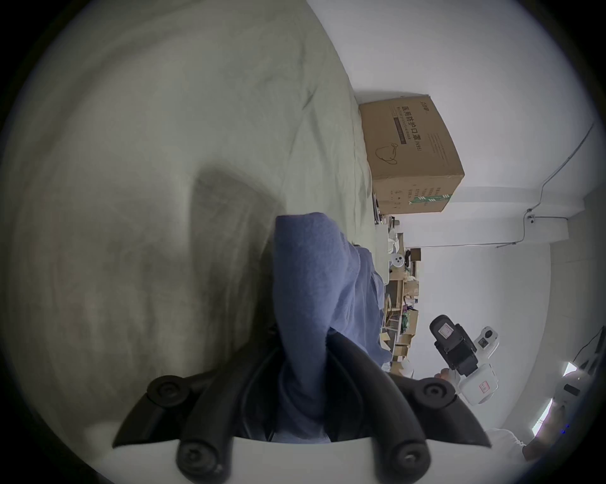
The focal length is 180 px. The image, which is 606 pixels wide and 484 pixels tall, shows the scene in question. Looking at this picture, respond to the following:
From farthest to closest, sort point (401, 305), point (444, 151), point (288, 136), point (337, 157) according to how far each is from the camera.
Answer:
point (401, 305)
point (444, 151)
point (337, 157)
point (288, 136)

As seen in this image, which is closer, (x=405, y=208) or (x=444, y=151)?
(x=444, y=151)

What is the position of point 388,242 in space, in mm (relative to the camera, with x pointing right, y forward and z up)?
(400, 788, 0)

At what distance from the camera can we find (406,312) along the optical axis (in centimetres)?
245.5

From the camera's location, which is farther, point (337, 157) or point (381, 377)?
point (337, 157)

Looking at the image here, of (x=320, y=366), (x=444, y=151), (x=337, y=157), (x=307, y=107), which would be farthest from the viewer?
(x=444, y=151)

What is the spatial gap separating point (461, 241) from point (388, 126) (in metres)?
2.819

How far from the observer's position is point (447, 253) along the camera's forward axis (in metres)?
2.495

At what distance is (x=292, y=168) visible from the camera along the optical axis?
0.140 meters

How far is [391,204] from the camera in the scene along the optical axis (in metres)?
1.036

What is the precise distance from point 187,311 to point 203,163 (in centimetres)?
6.5

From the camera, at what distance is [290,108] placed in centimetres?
13.6

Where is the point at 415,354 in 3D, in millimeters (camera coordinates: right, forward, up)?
(2000, 2394, -2001)

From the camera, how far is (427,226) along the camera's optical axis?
8.555ft

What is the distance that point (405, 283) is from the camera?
7.794ft

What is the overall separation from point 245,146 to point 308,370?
123 millimetres

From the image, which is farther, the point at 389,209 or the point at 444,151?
the point at 389,209

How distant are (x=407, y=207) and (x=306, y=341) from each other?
1.214 m

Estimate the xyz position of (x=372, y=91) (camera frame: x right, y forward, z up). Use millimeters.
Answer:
(417, 772, 917)

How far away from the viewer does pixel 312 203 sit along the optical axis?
0.171 m

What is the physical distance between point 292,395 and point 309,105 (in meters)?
0.265

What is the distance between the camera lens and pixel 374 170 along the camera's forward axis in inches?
31.28

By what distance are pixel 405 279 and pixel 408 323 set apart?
831 mm
